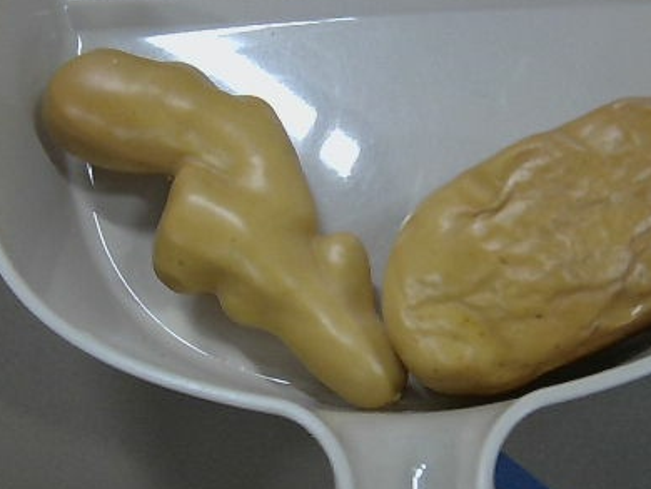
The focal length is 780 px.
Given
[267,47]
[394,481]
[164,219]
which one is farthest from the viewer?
[267,47]

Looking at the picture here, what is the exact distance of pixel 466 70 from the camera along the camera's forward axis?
240 millimetres

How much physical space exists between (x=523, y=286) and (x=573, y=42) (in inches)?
4.01

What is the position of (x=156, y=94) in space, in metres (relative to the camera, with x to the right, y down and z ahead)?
(-0.044, -0.039, 0.206)

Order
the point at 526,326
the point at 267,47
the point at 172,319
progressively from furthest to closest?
the point at 267,47 → the point at 172,319 → the point at 526,326

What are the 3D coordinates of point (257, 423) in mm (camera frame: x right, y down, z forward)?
(-20, 54, 232)

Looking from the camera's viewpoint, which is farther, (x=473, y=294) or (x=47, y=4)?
(x=47, y=4)

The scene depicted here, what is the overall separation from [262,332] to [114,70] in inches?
3.13

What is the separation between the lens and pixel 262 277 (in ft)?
0.629

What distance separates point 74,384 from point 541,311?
0.143 metres

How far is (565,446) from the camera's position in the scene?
0.227 meters

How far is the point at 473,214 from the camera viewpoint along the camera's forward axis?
7.19 inches

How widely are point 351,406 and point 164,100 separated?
9.2 cm

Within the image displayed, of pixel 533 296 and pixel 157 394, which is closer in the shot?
pixel 533 296

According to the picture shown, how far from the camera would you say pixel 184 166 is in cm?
20.4

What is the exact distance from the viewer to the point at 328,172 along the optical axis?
0.766ft

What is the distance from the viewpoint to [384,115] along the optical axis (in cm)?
23.8

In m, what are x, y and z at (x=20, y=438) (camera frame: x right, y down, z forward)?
(-0.091, 0.058, 0.233)

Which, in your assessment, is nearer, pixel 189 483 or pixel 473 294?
pixel 473 294

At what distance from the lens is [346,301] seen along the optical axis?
0.624ft

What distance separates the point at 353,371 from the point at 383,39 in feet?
0.368

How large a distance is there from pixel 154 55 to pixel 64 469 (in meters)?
0.129

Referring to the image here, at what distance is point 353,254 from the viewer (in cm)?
19.6
